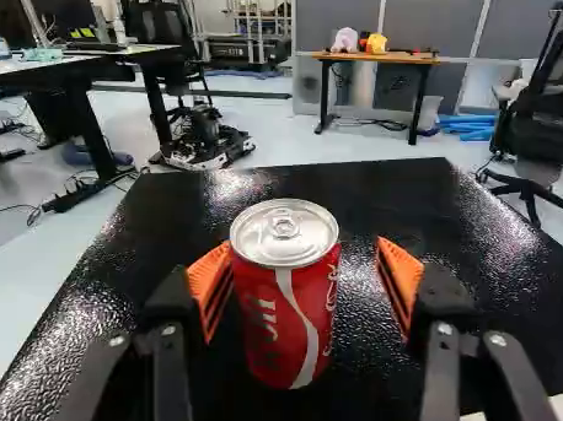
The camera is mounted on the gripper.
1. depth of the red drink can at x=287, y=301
By my estimate, the red drink can at x=287, y=301 is 0.14 m from the camera.
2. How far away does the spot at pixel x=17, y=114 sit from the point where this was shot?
The distance between the camera and the spot at pixel x=17, y=114 comes out to 3.52 m.
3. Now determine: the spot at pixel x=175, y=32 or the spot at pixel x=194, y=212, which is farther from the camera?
Comparing the spot at pixel x=175, y=32 with the spot at pixel x=194, y=212, the object at greater depth is the spot at pixel x=175, y=32.
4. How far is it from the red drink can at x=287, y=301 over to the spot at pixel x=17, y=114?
The actual distance between the red drink can at x=287, y=301 and the spot at pixel x=17, y=114 is close to 4.68 m.
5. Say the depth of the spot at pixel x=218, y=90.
In this image, the depth of the spot at pixel x=218, y=90 is roughly 4.22 m.
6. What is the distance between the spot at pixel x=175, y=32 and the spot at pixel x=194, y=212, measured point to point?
The straight-line distance between the spot at pixel x=175, y=32 and the spot at pixel x=194, y=212 is 2.48 m.
